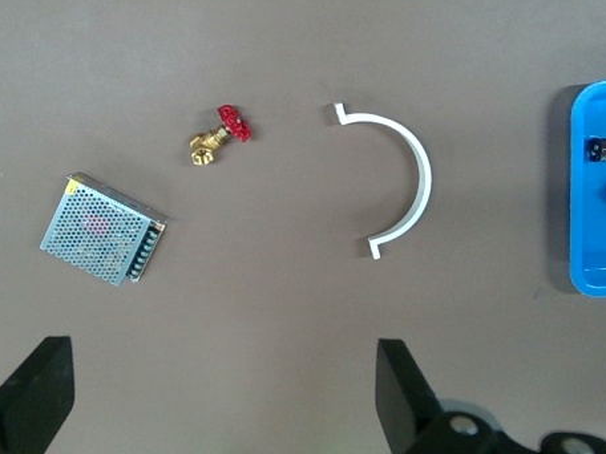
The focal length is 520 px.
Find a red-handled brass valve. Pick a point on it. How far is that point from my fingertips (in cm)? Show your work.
Where the fingertips would meet: at (224, 367), depth ≈ 16.4 cm
Red-handled brass valve: at (203, 144), depth ≈ 61.2 cm
Forward = object depth − fingertip depth = 61.2 − 16.4 = 44.8 cm
Right of the fingertips ≈ -5.2 cm
Down from the fingertips ≈ -9.6 cm
Distance = √(forward² + right² + down²) = √(44.8² + (-5.2)² + (-9.6)²) = 46.1 cm
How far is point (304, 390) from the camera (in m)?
0.694
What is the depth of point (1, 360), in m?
0.701
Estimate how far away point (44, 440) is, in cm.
13.1
